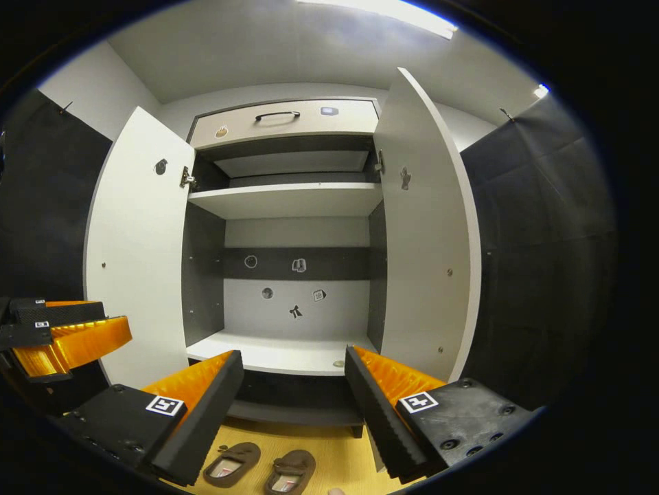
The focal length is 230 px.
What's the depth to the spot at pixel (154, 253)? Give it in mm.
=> 333 mm
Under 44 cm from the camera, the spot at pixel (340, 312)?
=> nope
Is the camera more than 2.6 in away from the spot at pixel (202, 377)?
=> yep
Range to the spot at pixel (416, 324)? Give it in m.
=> 0.280 m
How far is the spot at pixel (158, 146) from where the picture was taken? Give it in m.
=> 0.312 m
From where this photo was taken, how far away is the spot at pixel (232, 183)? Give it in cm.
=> 73.9 cm
